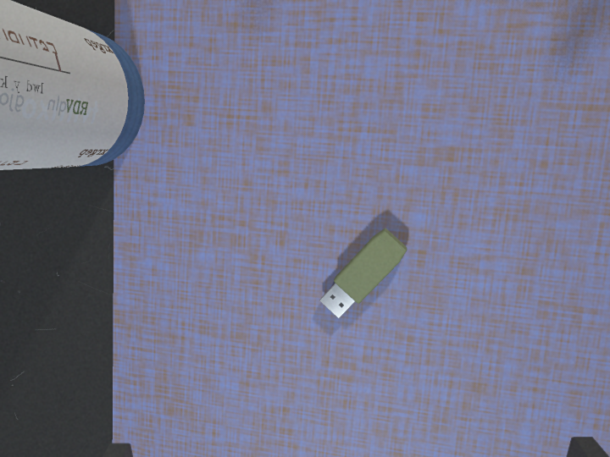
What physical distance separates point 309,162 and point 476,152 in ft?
0.237

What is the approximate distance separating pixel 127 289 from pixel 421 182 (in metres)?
0.154

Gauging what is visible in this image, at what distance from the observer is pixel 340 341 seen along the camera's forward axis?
0.244 meters

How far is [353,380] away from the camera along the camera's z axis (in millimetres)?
245

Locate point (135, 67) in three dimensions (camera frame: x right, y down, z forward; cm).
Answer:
(-8.0, -7.6, 24.4)

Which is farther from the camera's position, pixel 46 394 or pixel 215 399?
pixel 46 394

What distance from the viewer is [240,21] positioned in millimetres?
232

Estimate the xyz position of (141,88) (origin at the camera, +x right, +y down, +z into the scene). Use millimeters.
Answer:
(-77, -66, 243)

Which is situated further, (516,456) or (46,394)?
(46,394)

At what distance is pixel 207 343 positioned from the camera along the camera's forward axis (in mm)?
258

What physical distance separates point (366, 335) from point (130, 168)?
13.9 centimetres

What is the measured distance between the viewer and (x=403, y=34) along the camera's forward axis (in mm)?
219

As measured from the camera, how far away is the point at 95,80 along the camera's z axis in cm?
20.8

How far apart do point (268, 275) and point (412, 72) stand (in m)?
0.112

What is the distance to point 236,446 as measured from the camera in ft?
0.863

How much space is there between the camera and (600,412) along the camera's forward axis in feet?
0.737

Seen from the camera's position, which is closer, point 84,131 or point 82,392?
point 84,131

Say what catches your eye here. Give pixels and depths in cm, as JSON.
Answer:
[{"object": "plug", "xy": [364, 272], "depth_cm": 22.6}]
